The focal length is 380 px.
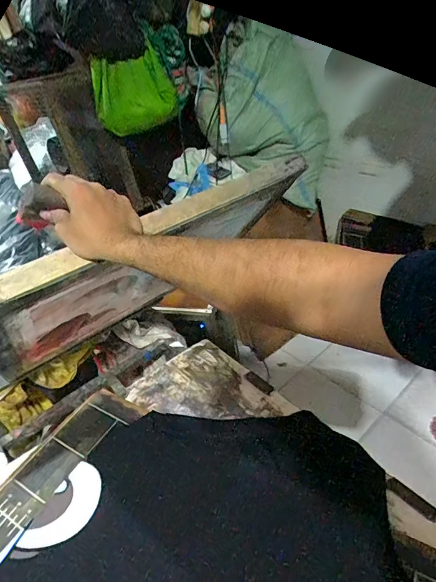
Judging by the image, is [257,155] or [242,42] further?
[257,155]

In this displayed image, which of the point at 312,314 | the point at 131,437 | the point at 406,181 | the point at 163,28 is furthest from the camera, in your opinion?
the point at 406,181

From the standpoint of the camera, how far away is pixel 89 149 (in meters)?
1.531

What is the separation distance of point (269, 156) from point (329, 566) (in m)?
1.412

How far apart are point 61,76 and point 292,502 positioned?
1430mm

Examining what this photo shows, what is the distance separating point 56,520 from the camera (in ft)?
2.253

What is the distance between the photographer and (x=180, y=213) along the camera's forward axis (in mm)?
522

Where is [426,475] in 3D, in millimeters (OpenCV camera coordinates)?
(836, 739, 1526)

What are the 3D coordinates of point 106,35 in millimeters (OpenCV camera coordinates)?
(-351, -804, 1199)

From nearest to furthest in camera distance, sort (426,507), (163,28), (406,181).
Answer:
(426,507) → (163,28) → (406,181)

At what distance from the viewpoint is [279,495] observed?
66.6 centimetres

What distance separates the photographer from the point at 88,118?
1.414 metres

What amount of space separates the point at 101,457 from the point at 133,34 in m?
1.215

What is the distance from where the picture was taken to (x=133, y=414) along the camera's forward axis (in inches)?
33.46

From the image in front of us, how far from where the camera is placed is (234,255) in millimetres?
349

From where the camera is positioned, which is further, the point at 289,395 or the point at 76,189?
the point at 289,395

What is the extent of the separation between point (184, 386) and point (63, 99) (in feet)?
3.674

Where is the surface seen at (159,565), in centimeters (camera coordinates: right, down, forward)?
(-9.5, 44.4, 61.7)

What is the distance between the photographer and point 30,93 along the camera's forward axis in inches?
56.36

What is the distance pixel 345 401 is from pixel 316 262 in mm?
1418

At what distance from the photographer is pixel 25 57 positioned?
1321 millimetres

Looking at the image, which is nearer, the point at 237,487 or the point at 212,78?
the point at 237,487

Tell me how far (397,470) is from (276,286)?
1.591 metres
